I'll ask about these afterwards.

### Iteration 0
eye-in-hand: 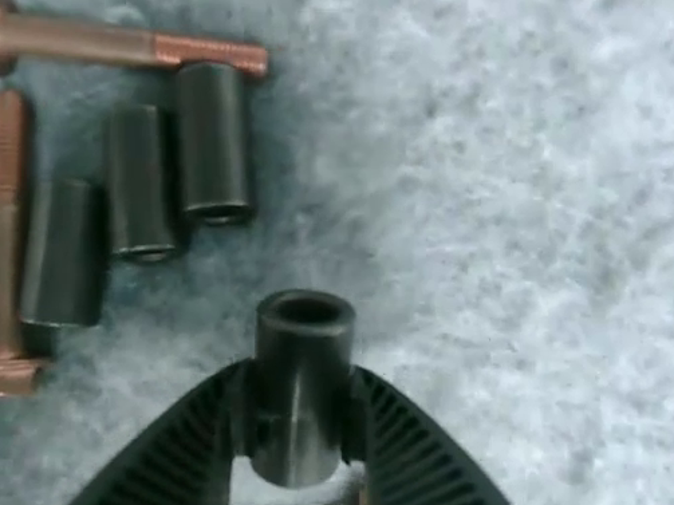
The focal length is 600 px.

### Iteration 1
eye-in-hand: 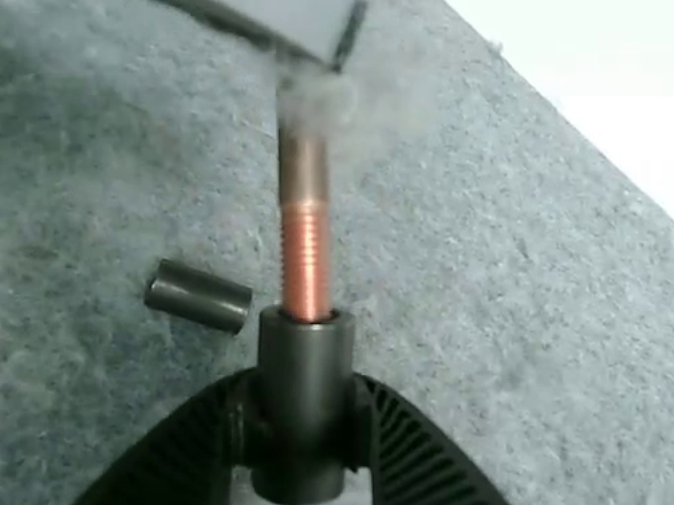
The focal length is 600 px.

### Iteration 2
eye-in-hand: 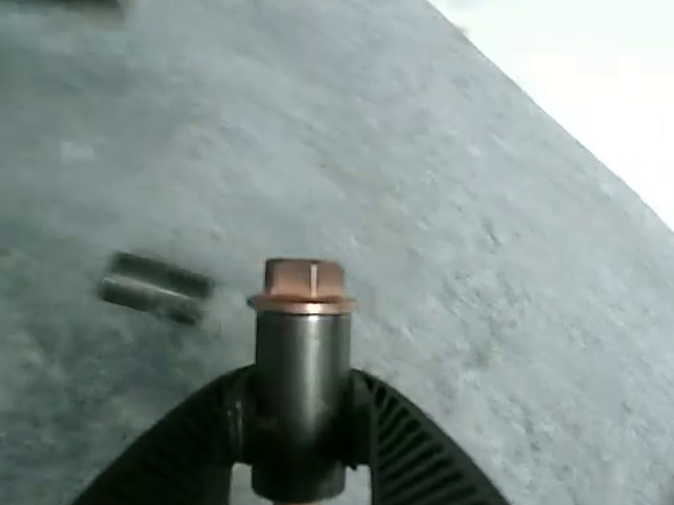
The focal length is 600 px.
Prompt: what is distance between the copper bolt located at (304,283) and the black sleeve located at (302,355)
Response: Looks like 0.014 m.

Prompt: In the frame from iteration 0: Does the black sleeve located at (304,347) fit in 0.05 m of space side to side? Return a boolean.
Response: true

